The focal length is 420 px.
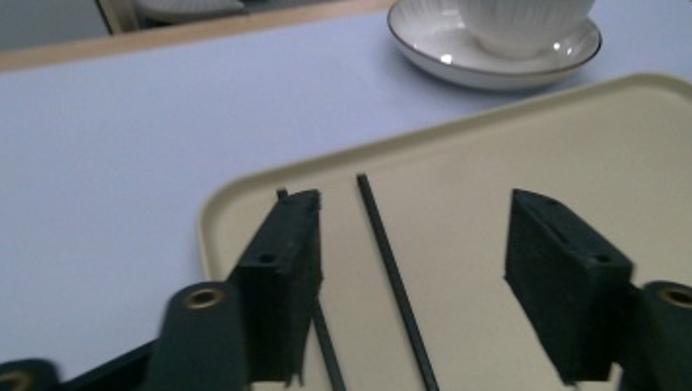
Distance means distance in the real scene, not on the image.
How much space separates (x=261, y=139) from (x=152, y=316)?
13.9 centimetres

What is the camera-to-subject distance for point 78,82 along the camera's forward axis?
35.7 centimetres

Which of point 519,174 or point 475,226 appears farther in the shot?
point 519,174

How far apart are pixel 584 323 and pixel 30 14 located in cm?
148.3

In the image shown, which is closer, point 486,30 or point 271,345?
point 271,345

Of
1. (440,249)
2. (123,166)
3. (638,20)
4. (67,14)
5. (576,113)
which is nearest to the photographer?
(440,249)

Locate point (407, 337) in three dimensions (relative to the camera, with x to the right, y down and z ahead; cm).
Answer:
(2.8, 6.4, 18.8)

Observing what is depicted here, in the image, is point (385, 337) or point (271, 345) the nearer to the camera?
point (271, 345)

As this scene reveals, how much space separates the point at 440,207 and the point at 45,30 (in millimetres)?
1371

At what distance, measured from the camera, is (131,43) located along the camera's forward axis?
44.8 cm

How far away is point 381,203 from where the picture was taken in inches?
9.66

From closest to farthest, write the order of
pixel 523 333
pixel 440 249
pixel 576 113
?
pixel 523 333 → pixel 440 249 → pixel 576 113

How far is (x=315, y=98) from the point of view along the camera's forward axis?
333mm

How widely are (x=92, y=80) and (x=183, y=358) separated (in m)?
0.373

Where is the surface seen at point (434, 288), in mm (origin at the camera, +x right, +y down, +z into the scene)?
(44, 46, 205)

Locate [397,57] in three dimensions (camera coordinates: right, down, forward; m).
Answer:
(0.047, -0.124, 0.378)

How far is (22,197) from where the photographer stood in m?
0.261

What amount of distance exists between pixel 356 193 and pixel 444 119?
103 mm

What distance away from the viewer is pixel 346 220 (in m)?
0.237

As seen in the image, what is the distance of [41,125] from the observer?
31.4 cm

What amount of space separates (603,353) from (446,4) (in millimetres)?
407

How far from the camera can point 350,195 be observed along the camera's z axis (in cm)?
25.1

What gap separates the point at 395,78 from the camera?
0.352 meters
